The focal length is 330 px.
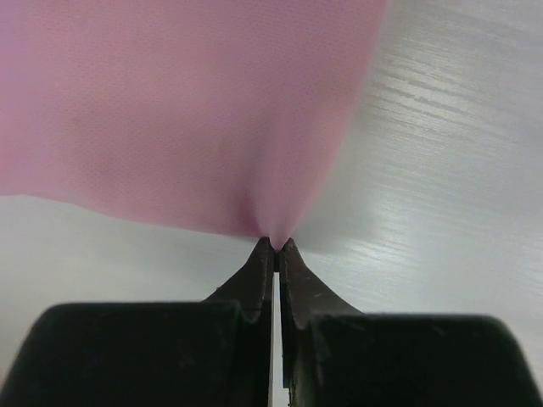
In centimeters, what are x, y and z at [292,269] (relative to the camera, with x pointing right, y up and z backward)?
(0.5, -2.0, -10.3)

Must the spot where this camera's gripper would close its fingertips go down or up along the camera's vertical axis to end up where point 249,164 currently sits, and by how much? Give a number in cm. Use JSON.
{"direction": "up", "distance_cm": 3.5}

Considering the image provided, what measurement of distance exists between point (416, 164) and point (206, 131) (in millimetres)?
81

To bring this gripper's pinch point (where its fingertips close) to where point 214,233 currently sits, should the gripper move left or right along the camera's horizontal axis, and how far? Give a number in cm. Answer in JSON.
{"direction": "left", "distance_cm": 2.9}

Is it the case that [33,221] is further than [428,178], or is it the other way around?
[33,221]

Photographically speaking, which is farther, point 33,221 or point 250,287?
point 33,221

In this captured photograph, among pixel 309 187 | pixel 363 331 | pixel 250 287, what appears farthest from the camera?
pixel 309 187

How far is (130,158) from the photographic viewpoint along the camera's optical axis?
134mm

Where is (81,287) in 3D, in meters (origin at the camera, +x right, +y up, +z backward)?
(-0.111, -0.048, -0.187)

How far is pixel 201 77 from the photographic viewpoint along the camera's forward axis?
0.391 feet

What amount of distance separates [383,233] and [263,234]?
0.05 m

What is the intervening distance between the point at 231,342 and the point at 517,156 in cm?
12.9

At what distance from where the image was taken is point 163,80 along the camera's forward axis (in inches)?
4.75

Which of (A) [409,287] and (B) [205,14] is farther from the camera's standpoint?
(A) [409,287]

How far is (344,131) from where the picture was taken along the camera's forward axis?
12.6 centimetres

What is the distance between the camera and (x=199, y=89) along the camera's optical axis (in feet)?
0.40

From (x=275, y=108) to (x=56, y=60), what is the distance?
8.3 centimetres

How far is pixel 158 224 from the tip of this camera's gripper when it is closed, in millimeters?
55

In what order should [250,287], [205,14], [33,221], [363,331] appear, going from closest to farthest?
[363,331], [250,287], [205,14], [33,221]

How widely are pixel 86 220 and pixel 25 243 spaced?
0.153 ft

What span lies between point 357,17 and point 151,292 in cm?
16.1

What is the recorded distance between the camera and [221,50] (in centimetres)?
11.5

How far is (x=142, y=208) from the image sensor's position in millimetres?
145

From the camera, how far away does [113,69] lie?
12.0 centimetres

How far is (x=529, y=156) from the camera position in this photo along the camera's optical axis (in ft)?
0.39

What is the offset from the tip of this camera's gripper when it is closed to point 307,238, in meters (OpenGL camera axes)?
(0.013, 0.004, 0.001)

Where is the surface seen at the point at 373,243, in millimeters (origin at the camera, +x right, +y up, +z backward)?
(43, -17, -144)
